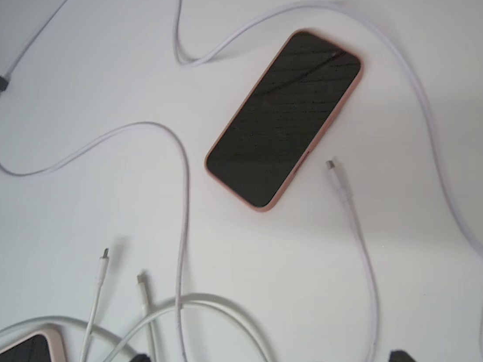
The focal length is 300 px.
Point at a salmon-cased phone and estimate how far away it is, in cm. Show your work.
Location: (284, 119)
Edge pixels: (231, 192), (335, 44)
Apparent size = sqrt((335 - 231)^2 + (192 - 44)^2) = 181 px
Physical size ≈ 15.6 cm
Depth = focal length * physical size / apparent size = 300 * 15.6 / 181 = 25.9 cm
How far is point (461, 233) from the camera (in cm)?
21.6
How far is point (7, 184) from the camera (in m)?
0.324
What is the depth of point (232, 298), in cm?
24.2
